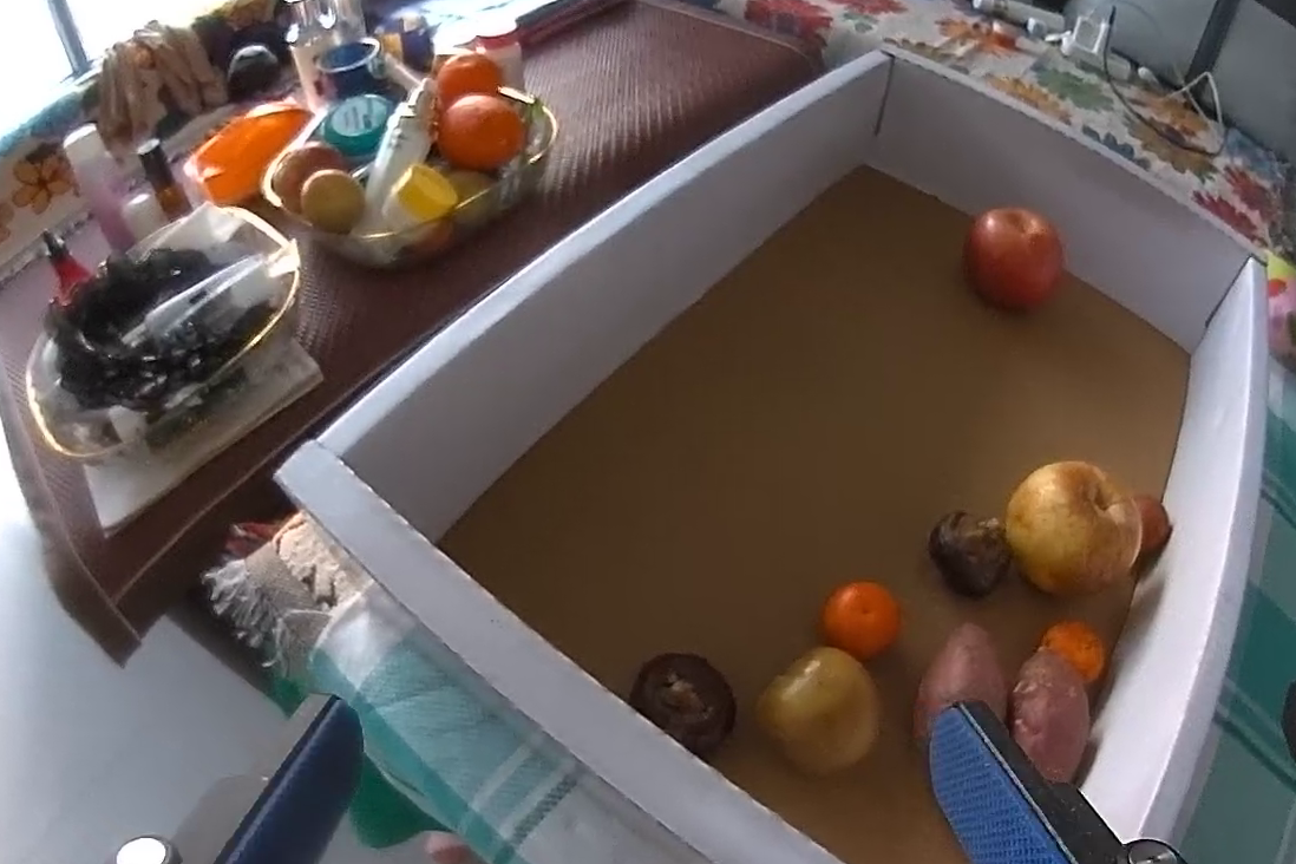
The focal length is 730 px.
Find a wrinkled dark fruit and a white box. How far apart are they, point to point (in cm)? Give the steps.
Wrinkled dark fruit: pixel (680, 695), depth ≈ 26.7 cm
White box: pixel (411, 456), depth ≈ 27.2 cm
Gap across the image ≈ 13.7 cm
Depth gap = 27.2 − 26.7 = 0.5 cm
Distance = √(gap across the image² + depth gap²) = √(13.7² + 0.5²) = 13.7 cm
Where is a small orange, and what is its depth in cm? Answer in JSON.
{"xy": [863, 615], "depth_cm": 28.5}
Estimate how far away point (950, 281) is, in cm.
42.9
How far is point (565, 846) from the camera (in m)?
0.260
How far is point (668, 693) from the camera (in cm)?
26.8
